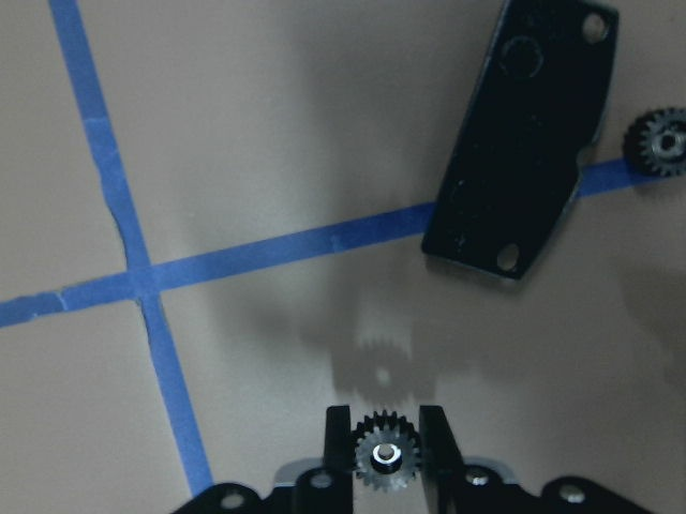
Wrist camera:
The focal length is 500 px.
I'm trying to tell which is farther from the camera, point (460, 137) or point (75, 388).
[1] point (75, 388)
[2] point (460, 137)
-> [1] point (75, 388)
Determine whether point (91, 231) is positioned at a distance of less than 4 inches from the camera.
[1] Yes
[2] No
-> [2] No
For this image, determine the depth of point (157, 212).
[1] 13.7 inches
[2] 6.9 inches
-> [2] 6.9 inches
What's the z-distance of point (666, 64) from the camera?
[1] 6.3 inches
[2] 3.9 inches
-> [1] 6.3 inches
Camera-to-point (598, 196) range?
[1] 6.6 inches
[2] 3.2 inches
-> [1] 6.6 inches
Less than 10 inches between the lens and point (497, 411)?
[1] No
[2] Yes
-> [2] Yes
